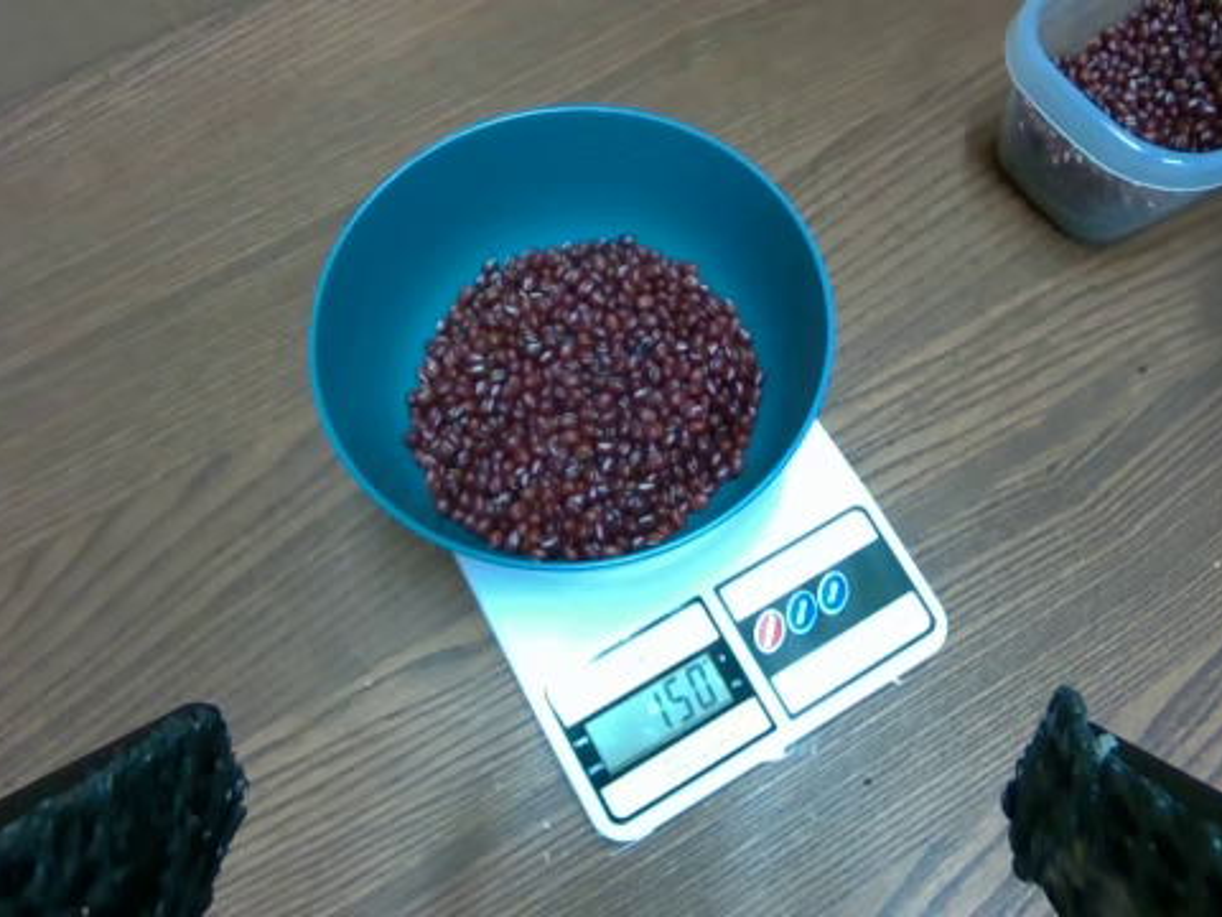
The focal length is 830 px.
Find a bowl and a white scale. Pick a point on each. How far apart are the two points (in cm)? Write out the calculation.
Bowl: pixel (551, 177), depth ≈ 31.4 cm
White scale: pixel (693, 653), depth ≈ 30.7 cm
Gap in the image plane ≈ 18.7 cm
Depth gap = 31.4 − 30.7 = 0.7 cm
Distance = √(gap in the image plane² + depth gap²) = √(18.7² + 0.7²) = 18.7 cm
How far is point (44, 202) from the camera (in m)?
0.41
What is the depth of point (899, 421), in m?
0.36
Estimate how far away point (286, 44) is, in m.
0.45
